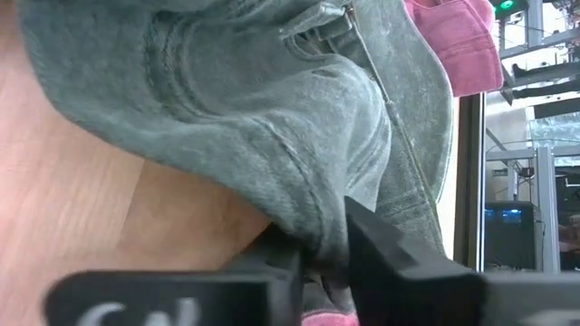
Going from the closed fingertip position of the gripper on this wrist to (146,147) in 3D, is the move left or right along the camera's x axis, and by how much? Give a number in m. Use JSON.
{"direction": "left", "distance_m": 0.049}

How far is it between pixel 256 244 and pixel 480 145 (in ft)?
0.96

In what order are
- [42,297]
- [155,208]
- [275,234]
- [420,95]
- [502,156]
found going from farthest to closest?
[502,156]
[420,95]
[155,208]
[42,297]
[275,234]

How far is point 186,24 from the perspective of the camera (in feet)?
0.35

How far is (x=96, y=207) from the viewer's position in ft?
0.35

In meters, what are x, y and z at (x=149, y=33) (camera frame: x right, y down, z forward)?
(-0.047, -0.044, 0.099)

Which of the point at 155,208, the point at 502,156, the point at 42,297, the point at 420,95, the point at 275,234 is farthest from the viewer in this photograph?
the point at 502,156

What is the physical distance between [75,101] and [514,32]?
2.65 meters

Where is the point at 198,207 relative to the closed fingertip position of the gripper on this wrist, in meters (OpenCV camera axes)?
(-0.050, 0.001, 0.024)

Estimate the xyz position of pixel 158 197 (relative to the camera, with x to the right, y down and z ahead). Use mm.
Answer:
(-53, 14, 121)

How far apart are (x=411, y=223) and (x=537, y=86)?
2.98 meters

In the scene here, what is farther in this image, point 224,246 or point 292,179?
point 224,246

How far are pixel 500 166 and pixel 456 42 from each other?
2530mm

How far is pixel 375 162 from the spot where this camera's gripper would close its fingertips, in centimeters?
3.3

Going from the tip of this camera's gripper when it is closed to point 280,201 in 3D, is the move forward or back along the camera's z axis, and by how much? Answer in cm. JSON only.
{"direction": "back", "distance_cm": 3.2}

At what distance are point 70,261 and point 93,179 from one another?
28mm

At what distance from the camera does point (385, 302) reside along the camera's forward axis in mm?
61

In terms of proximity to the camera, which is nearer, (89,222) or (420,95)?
(89,222)

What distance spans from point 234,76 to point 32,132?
0.07 m

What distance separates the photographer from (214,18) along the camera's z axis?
0.11 metres

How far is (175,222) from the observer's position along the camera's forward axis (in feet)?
0.41

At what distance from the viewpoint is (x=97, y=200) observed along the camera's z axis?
4.20 inches

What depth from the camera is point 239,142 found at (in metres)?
0.08

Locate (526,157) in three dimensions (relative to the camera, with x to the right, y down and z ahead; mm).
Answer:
(1725, -48, 2129)

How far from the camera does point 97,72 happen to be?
91 mm

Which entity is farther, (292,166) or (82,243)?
(82,243)

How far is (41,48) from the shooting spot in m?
0.08
